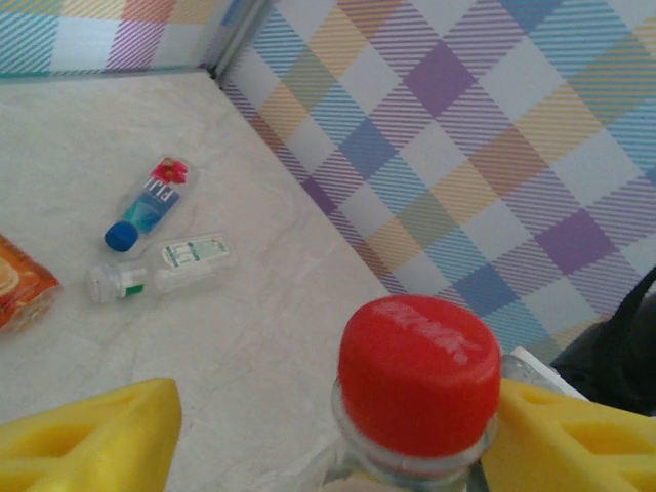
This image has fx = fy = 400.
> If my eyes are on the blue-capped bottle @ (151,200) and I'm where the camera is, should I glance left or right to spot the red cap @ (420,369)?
right
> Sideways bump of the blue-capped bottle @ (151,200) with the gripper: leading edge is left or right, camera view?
left
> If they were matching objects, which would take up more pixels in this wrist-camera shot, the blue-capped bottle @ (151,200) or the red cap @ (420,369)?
the red cap
